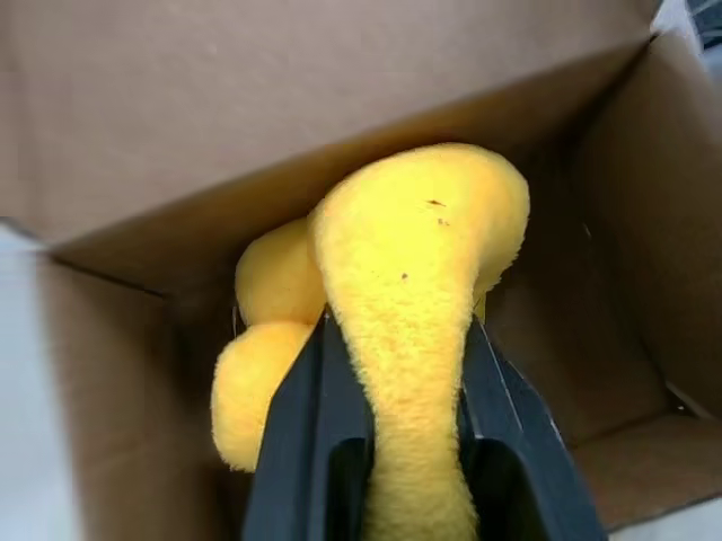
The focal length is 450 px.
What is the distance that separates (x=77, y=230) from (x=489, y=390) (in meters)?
0.085

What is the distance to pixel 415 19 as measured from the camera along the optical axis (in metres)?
0.092

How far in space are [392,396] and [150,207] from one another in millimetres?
65

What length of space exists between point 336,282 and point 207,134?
0.149 feet

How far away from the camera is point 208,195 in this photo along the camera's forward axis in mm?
94

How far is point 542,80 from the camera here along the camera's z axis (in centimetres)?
9.3

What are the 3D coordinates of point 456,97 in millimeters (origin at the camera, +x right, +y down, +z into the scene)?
(20, -37, 92)

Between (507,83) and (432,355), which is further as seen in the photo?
(507,83)

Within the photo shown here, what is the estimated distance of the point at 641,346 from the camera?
143mm

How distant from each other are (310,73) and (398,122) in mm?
21

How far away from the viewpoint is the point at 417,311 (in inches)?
2.60

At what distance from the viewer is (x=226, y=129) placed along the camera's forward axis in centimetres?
9.3

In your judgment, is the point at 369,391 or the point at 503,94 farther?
the point at 503,94

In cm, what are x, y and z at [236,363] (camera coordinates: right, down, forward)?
(-2.7, 2.0, 9.7)

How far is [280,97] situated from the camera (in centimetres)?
9.3

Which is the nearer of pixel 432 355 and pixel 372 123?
pixel 432 355

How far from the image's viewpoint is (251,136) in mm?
92

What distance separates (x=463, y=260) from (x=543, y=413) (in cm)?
2.7

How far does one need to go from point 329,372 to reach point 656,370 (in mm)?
128

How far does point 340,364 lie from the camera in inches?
2.58

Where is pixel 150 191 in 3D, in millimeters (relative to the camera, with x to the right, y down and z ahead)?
(-44, -17, 92)
